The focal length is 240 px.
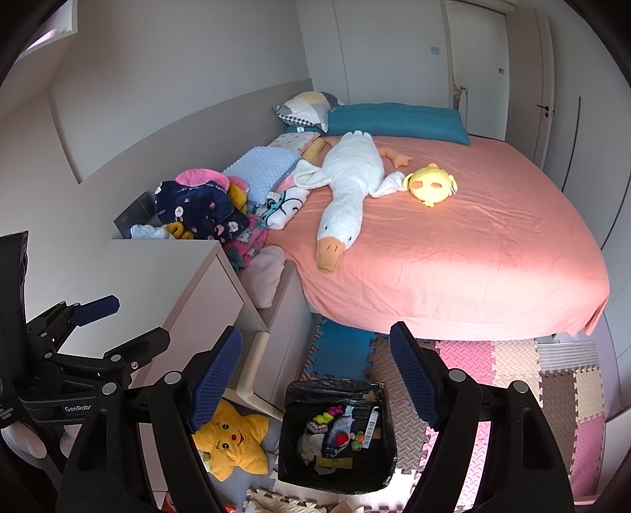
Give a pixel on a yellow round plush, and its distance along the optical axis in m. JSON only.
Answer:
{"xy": [432, 184], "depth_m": 0.838}

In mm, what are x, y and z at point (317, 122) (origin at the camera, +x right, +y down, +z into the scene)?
(12, -1023, 1529)

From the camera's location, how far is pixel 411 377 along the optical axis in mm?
93

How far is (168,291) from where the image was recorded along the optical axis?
35.6 cm

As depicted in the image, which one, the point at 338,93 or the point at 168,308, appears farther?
the point at 338,93

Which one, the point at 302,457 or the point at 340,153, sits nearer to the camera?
the point at 302,457

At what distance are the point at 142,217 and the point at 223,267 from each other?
0.511m

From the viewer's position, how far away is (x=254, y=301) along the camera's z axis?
691 mm

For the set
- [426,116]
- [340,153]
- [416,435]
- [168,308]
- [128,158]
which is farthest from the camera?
[426,116]

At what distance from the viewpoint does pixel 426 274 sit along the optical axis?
0.719 m

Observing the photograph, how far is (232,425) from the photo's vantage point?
732mm

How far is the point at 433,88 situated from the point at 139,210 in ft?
9.515

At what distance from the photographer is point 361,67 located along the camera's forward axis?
1.950 meters

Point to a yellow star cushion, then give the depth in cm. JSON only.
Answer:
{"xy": [231, 440], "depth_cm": 67.9}

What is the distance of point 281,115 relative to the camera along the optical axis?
4.942 ft

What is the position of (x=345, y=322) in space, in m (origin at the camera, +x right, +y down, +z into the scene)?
(0.123, 0.235, 0.969)

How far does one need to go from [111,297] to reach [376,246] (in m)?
0.716

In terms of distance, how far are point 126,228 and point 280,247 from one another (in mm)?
553

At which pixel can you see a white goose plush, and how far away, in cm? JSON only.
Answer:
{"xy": [347, 190], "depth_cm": 84.9}

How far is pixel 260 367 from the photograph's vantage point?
2.025 feet
